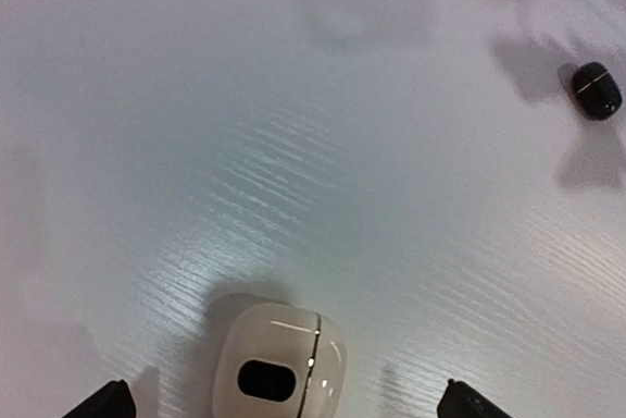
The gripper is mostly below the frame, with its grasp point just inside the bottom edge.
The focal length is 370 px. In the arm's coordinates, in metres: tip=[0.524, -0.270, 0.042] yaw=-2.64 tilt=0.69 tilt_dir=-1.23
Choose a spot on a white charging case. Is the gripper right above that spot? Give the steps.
White charging case: pixel (279, 375)
Going straight down, the gripper lands at: (277, 393)
Gap right in the picture ≈ 0.001 m
Gap up in the picture ≈ 0.006 m
Picture right, in the arm's axes = (cos(yaw), sin(yaw)) = (cos(-2.64), sin(-2.64)) = (-0.877, -0.481)
Picture up, in the arm's axes = (-sin(yaw), cos(yaw)) = (0.481, -0.877)
Move = gap right × picture right + gap up × picture up = 0.001 × (-0.877, -0.481) + 0.006 × (0.481, -0.877) = (0.002, -0.006) m
Target = tip + move = (0.524, -0.270) + (0.002, -0.006) = (0.526, -0.276) m
Distance to move = √(0.002² + (-0.006)²) = 0.006 m
Lined up (within 0.02 m)? 0.006 < 0.02, so yes
